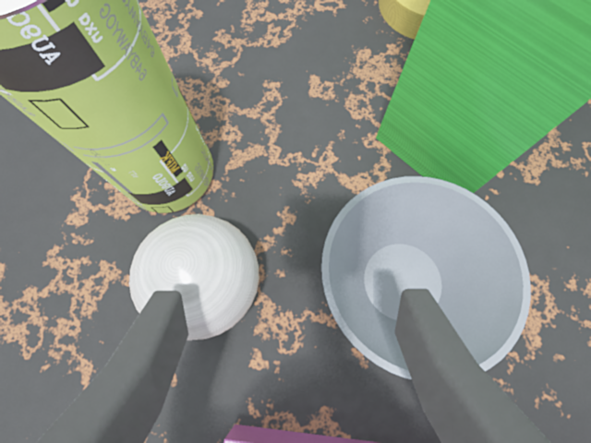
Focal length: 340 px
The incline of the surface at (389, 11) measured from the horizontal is 90 deg.
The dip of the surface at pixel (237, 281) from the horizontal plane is 52 deg.
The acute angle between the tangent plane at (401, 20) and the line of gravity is 0 deg.
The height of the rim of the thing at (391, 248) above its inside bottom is 3.3 centimeters.
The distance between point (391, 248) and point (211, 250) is 9.8 centimeters.
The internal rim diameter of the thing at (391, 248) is 8.3 centimeters.
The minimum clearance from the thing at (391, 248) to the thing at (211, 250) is 3.0 centimeters.
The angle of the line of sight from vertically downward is 18 deg.
